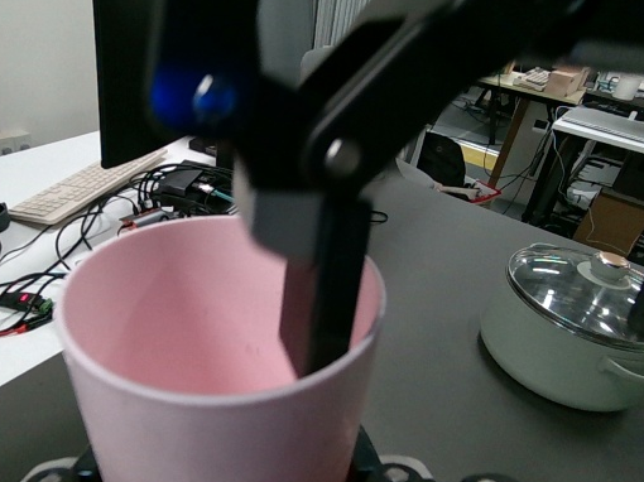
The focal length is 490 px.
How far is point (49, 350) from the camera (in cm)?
70.5
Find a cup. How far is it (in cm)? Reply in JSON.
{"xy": [222, 451], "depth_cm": 8.5}
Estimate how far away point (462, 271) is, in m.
0.965
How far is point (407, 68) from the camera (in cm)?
8.2
